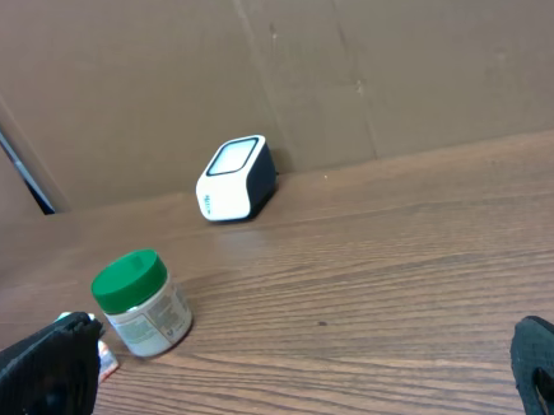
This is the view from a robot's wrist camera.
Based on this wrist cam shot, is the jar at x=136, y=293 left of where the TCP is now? Yes
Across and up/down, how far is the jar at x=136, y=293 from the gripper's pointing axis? Left by 16.1cm and down by 17.0cm
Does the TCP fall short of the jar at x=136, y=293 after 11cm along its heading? Yes
